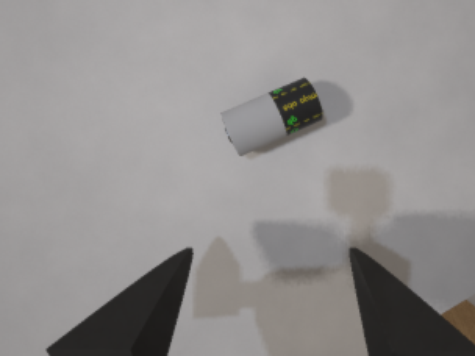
The range from the camera to the battery located at <272, 116> is 14 centimeters.
The range from the camera to the spot at pixel <397, 44> is 16 centimeters.
The spot at pixel <244, 97> appears at a camera distance of 17 centimeters.
